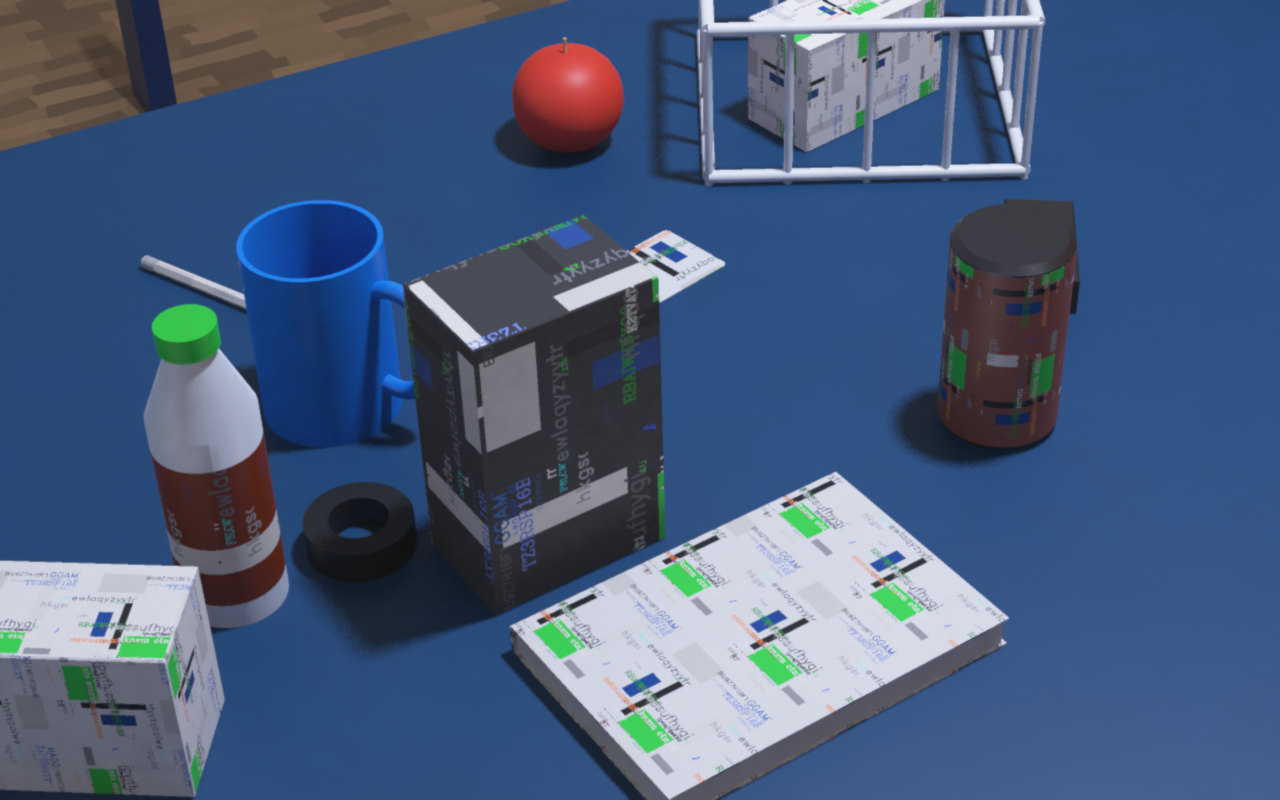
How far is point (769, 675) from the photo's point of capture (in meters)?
1.04

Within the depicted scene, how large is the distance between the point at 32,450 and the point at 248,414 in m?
0.23

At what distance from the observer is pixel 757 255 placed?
4.441 feet

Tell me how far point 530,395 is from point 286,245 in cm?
24.5

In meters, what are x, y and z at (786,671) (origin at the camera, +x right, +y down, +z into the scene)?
(0.070, 0.129, 1.045)

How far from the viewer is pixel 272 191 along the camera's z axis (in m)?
1.43

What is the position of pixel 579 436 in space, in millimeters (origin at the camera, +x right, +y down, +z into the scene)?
(-30, 18, 1072)

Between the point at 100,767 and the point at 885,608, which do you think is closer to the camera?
the point at 100,767

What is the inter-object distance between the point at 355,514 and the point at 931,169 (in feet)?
1.54

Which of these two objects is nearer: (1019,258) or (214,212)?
(1019,258)

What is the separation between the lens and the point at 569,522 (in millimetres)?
1100

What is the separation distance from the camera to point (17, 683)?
3.203ft

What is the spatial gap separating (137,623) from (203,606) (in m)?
0.05

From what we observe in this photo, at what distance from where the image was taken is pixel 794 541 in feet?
3.67

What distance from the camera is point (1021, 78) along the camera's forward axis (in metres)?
1.42

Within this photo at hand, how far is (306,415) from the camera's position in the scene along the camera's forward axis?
1203 millimetres

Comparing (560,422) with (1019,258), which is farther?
(1019,258)
